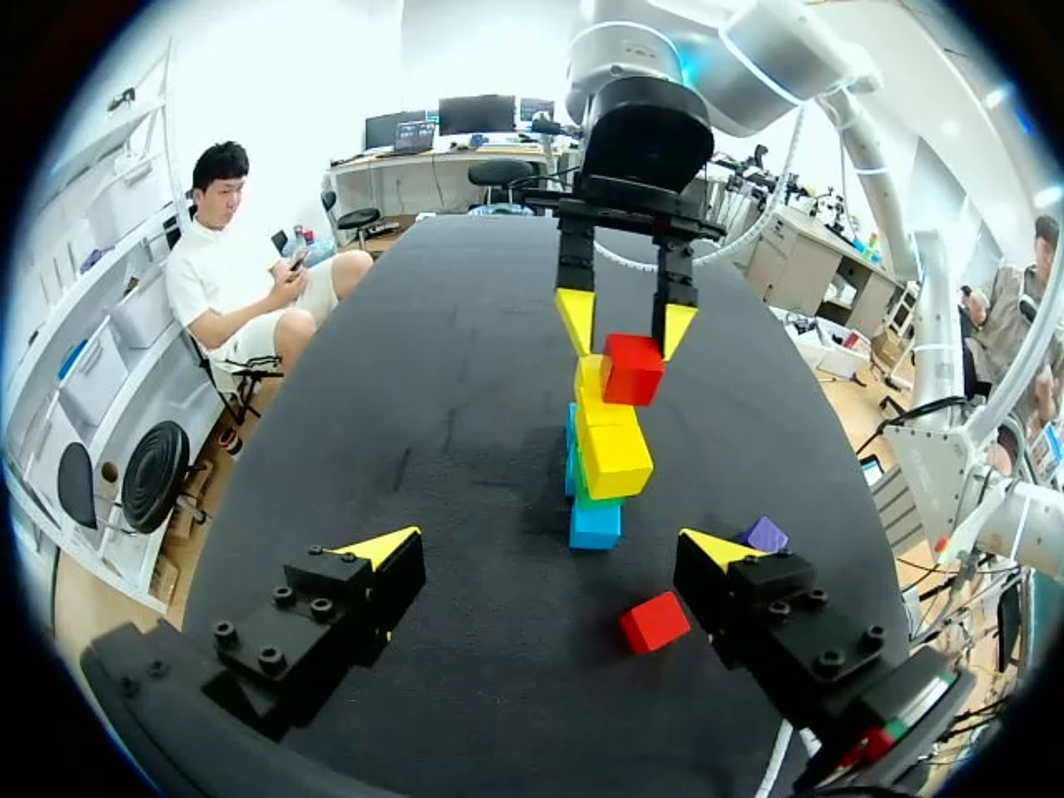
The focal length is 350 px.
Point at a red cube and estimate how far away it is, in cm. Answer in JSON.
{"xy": [634, 366], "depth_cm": 18.6}
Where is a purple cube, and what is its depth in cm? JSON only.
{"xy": [762, 536], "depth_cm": 21.0}
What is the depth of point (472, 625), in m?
0.190
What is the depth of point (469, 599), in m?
0.202
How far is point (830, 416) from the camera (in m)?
0.346
